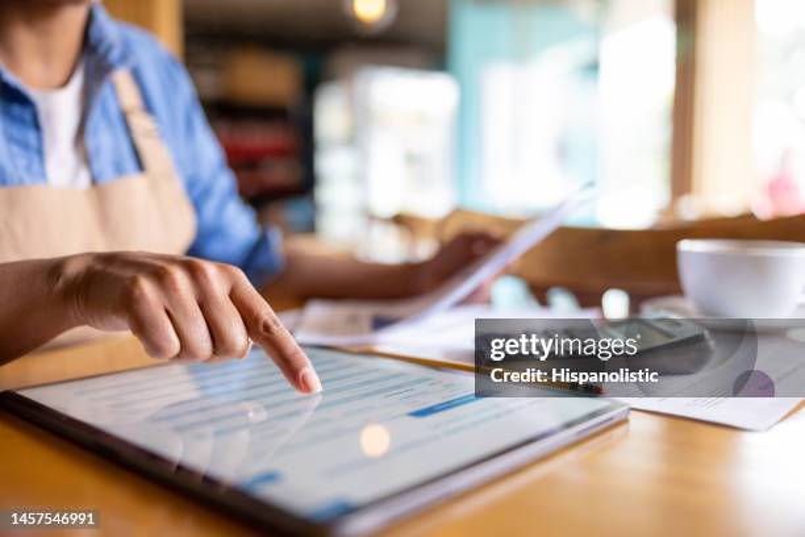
I want to know how far the tablet screen is from the camera. Answer in a sentence.
The estimated depth of the tablet screen from the camera is 43.3 centimeters.
Based on this photo, what's the distance between the tablet screen near x=313, y=433 and the surface at x=86, y=275? Reply in plain English.
Straight-line distance, the tablet screen near x=313, y=433 to the surface at x=86, y=275: 16.3 centimeters.
Give the depth of the surface at x=161, y=340 relative to the camera. Answer in a sentence.
Measured from the camera, the surface at x=161, y=340 is 47.6 centimeters away.
The surface at x=86, y=275 is how far from the camera? Answer in a sentence.
Looking through the camera, the surface at x=86, y=275 is about 51.8 centimeters away.
Q: distance between the surface at x=236, y=329 and the surface at x=115, y=458? Answer in a sentence.
distance from the surface at x=236, y=329 to the surface at x=115, y=458 is roughly 8.8 centimeters
Along the viewing direction, how far away is the surface at x=115, y=458? Answer in a sentence.
As far as I can tell, the surface at x=115, y=458 is 42.3 centimeters from the camera.
